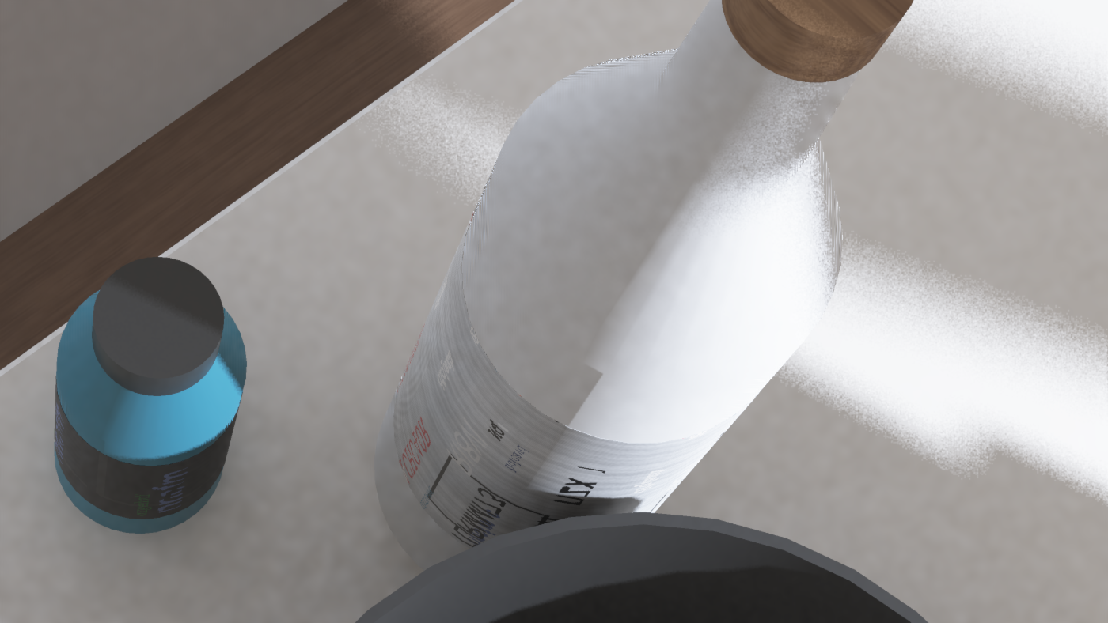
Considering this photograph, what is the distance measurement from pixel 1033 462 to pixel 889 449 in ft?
0.14

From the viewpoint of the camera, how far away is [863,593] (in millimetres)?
567

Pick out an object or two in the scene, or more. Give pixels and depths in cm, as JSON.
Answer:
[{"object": "bottle", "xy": [147, 396], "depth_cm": 57.1}]

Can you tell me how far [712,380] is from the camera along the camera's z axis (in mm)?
496

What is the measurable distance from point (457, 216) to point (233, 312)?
0.07 metres

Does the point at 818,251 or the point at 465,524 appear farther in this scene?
the point at 465,524

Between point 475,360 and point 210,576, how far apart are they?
15.0cm

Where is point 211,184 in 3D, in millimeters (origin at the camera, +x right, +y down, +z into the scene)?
(-201, -75, 1430)

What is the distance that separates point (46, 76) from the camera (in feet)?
4.07

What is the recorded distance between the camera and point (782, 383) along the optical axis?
706mm

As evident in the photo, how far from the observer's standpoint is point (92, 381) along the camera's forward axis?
0.57m

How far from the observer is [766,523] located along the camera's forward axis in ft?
2.27

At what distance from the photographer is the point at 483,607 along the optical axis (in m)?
0.61

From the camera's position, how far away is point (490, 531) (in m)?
0.61

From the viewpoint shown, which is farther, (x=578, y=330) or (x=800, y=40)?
(x=578, y=330)

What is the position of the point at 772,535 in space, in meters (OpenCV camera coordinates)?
(0.051, 0.052, 0.566)

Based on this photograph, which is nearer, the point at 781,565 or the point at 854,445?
the point at 781,565

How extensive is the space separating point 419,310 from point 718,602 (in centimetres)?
13.6
